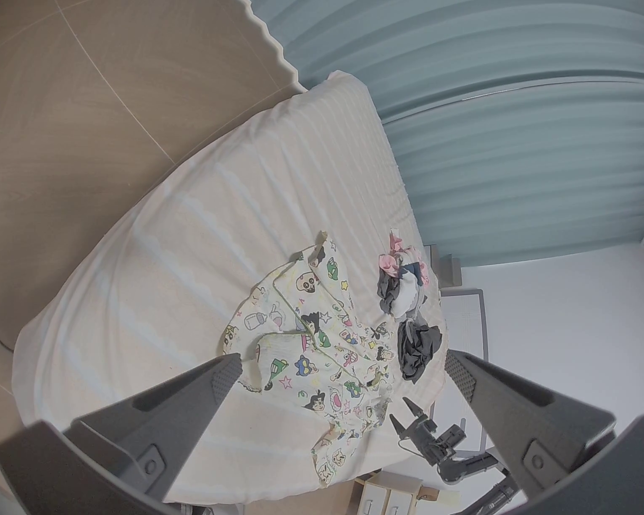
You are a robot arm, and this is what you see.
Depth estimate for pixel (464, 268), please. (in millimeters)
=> about 2055 mm
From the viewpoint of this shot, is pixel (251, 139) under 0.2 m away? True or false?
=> false
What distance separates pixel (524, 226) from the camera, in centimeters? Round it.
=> about 140 cm
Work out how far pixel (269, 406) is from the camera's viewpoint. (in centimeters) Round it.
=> about 30 cm
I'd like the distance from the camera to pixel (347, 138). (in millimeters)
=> about 662 mm
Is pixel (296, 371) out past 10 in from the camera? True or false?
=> true
